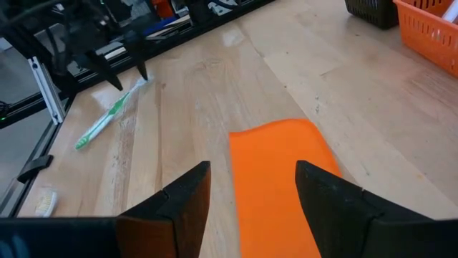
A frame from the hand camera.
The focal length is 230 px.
- in the cam frame, jaws up or down toward the orange bin at (428, 32)
= up
- Is the green toothbrush at (107, 117) still farther away than 20 centimetres along the line the tool tip is pointing?
= yes
- Is the gap between the fingertips and the orange sheet at (268, 147) smaller than 30 centimetres?
= yes
- how much to nudge the hand left or right for the orange bin at (428, 32)
Measure in cm. Positive means right.
= 19.2
